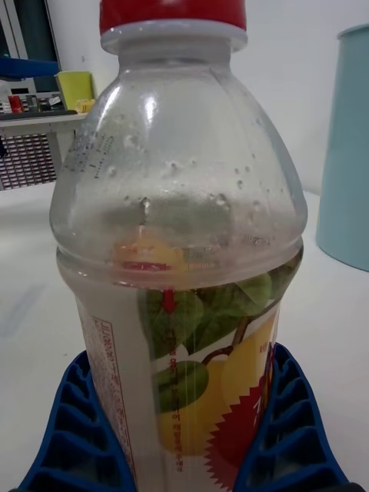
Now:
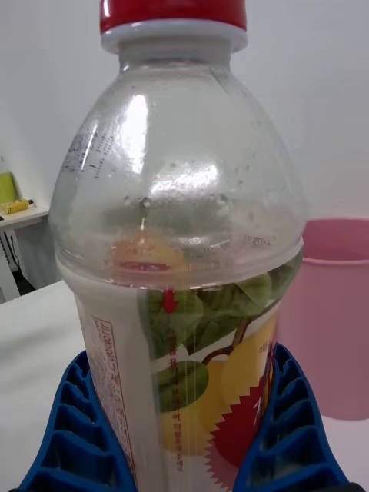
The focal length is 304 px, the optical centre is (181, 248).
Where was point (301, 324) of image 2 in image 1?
out of view
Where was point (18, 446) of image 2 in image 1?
[59, 306]
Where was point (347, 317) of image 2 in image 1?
out of view
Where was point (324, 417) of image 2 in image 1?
out of view
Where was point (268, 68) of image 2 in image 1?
out of view
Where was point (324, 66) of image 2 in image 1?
out of view
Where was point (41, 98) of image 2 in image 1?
out of view
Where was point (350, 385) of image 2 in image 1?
out of view
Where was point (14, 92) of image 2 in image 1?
out of view
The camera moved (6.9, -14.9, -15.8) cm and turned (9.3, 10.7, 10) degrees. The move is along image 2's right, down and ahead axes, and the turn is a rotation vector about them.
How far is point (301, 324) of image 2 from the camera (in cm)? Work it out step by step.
Same point in image 1: out of view, so can't triangulate
Estimated depth ≈ 36.5 cm
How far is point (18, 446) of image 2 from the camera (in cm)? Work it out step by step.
Same point in image 1: (59, 306)
Lens distortion: too large to triangulate
Estimated depth ≈ 41.4 cm
